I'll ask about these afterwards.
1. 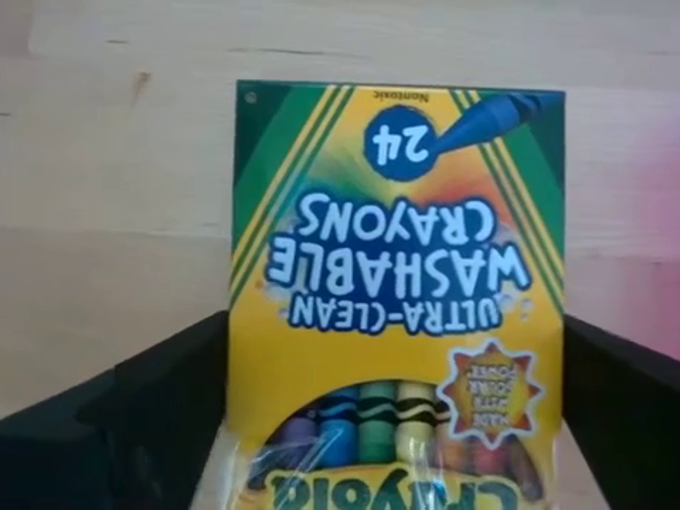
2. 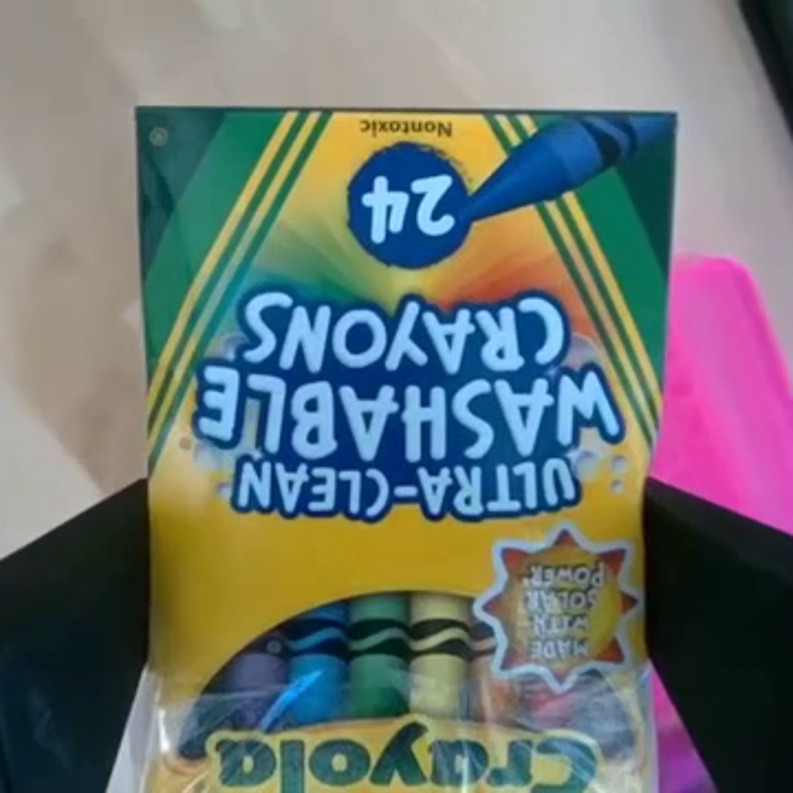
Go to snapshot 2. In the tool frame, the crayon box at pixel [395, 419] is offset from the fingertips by 0.0 centimetres to the right, 2.3 centimetres up and 1.5 centimetres back.
